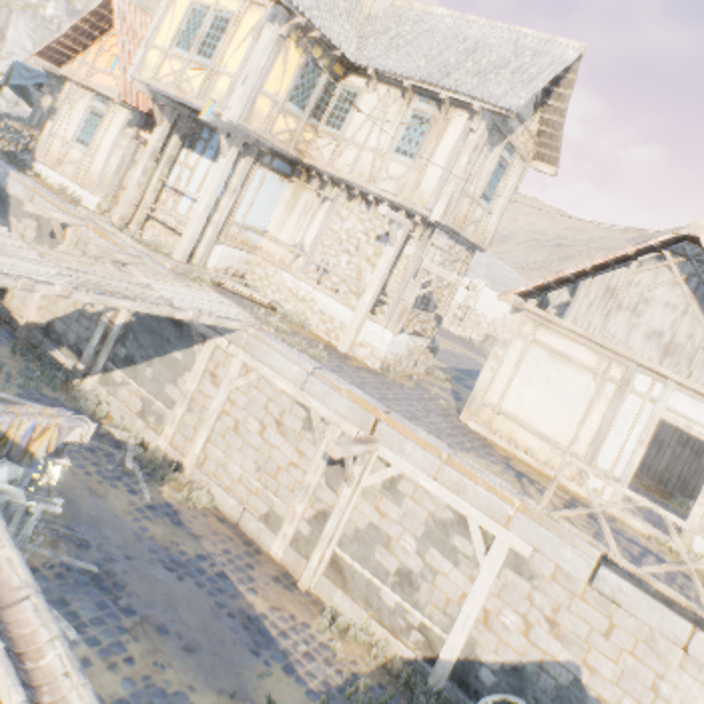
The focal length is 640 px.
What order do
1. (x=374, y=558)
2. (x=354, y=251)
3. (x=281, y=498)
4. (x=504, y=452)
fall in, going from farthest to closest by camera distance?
(x=354, y=251) → (x=504, y=452) → (x=281, y=498) → (x=374, y=558)

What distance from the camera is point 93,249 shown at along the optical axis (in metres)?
14.4

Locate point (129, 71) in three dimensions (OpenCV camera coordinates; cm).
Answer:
(-597, -757, 1657)

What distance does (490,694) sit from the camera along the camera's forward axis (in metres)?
11.1

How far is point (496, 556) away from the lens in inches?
434

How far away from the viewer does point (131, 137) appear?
19200mm

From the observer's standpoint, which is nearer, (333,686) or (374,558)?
(333,686)

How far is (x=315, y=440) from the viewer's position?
12981 mm

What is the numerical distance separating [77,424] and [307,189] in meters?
11.8

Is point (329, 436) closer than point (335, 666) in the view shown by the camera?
No

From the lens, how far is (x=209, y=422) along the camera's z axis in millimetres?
14152

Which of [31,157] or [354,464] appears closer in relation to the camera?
[354,464]

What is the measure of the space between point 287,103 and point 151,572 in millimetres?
10970

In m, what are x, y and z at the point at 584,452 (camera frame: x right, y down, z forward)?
(4.96, 2.02, 13.88)

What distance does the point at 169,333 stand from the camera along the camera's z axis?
15.1 metres

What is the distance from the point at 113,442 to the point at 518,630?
880 centimetres

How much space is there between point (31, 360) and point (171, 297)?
5.52 m

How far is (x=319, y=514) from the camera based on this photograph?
1284 cm

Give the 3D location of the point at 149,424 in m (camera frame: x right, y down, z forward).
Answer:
(-4.46, 1.45, 15.14)

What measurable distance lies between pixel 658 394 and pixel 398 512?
591 cm

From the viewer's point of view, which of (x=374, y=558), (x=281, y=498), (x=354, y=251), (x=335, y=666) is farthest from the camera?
(x=354, y=251)

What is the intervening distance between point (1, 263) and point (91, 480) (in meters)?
4.72

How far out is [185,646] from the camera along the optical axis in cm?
1004
